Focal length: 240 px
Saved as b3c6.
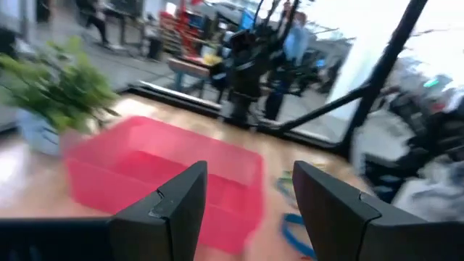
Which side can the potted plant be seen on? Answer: left
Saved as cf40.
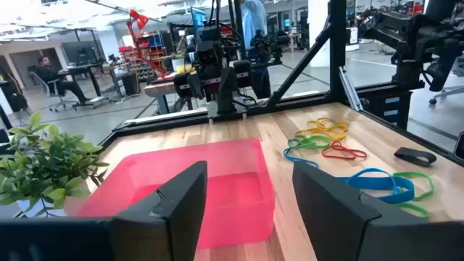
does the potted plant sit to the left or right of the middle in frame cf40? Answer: left
